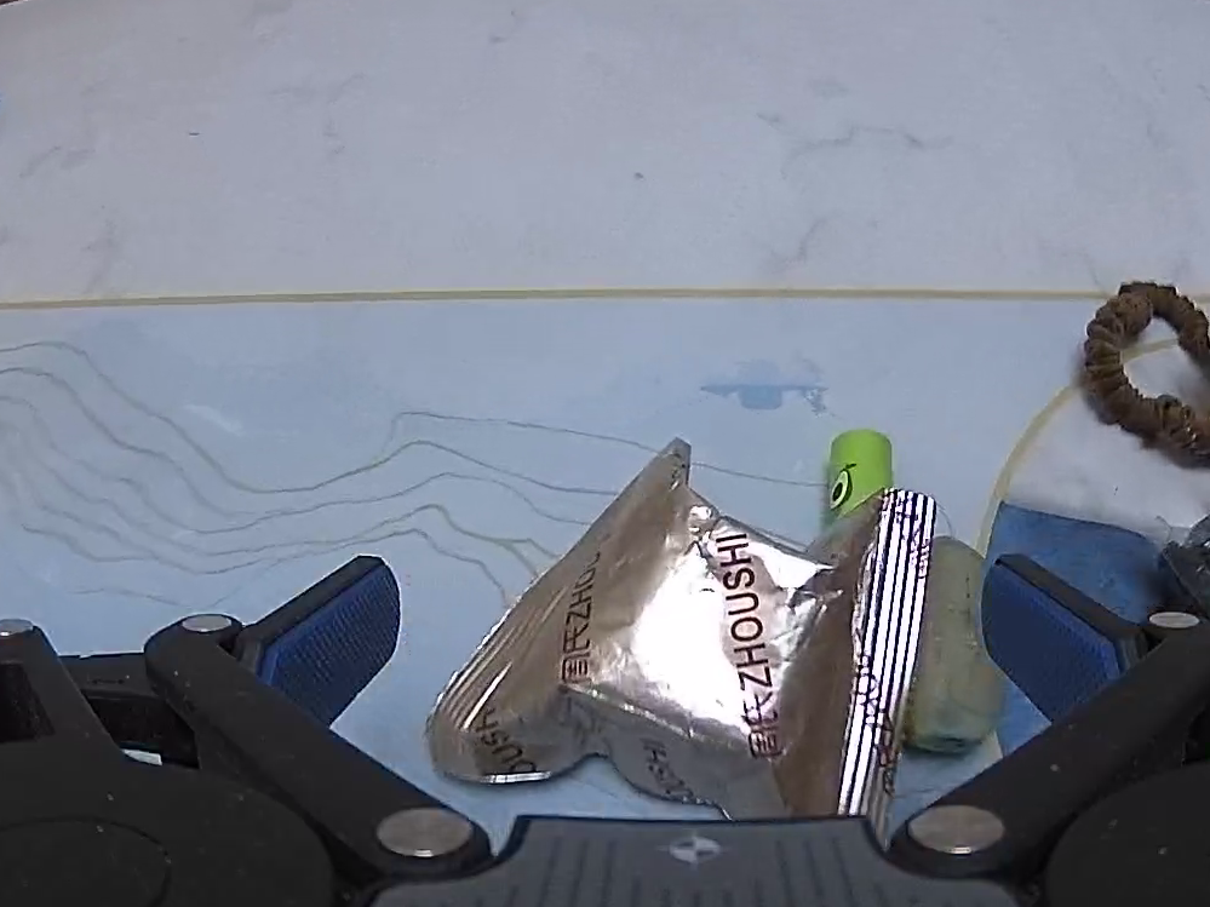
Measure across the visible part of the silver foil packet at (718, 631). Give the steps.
True size ≈ 9.3 cm
Opposite edges: (518, 603), (916, 659)
Size in pixels = √((916 - 518)² + (659 - 603)²) = 402 px
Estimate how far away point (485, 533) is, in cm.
23.7
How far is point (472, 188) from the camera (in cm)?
33.7
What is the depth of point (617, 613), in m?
0.184
